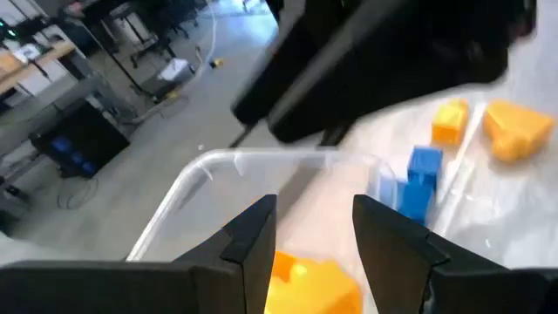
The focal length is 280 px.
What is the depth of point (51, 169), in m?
2.78
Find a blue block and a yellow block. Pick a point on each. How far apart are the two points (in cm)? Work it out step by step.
Blue block: at (425, 162), depth ≈ 31.9 cm
Yellow block: at (452, 116), depth ≈ 34.9 cm
Difference in the image plane ≈ 7.6 cm
Depth difference = 34.9 − 31.9 = 3.0 cm
Distance = √(difference in the image plane² + depth difference²) = √(7.6² + 3.0²) = 8.2 cm
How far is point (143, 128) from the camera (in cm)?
264.9
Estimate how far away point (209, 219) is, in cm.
31.0
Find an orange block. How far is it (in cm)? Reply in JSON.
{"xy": [318, 290], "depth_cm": 26.3}
